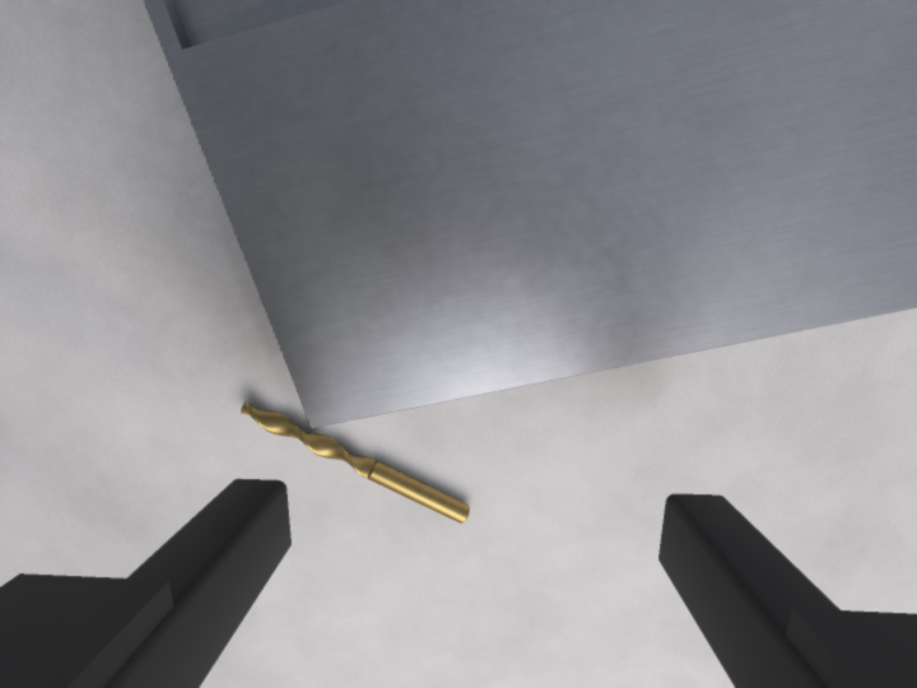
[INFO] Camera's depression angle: 71°
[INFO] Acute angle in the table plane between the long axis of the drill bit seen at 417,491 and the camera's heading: 63°
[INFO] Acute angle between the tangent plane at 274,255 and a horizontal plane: 0°
